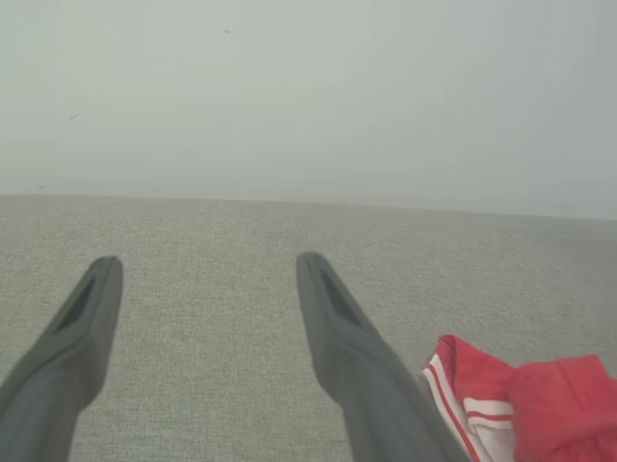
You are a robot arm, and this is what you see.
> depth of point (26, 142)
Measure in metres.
Around 0.576 m.
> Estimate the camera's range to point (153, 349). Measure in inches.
Around 10.7 in.
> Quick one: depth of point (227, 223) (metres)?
Around 0.436 m.
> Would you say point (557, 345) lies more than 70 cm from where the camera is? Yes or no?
No.
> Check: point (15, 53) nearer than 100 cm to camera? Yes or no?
Yes.
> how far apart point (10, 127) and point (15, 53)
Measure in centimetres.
Around 10.5 cm.
